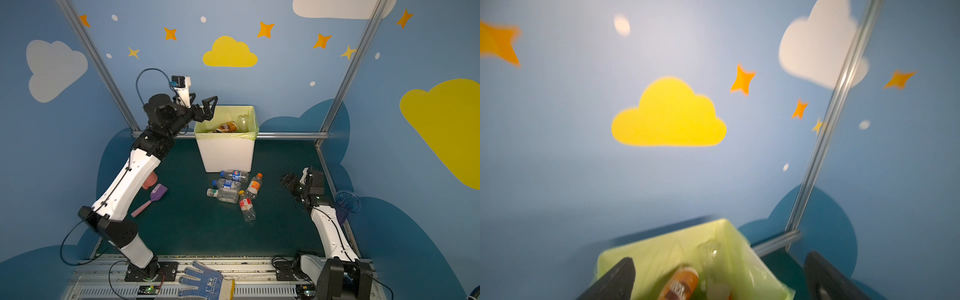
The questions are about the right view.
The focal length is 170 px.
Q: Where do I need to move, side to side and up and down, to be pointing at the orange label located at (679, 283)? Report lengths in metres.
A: Aiming the tool tip at the orange label located at (679, 283) without moving forward requires 0.072 meters left and 0.275 meters down.
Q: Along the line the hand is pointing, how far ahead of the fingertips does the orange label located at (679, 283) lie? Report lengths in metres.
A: Along the gripper's pointing direction, the orange label located at (679, 283) lies ahead of the fingertips by 0.145 meters.
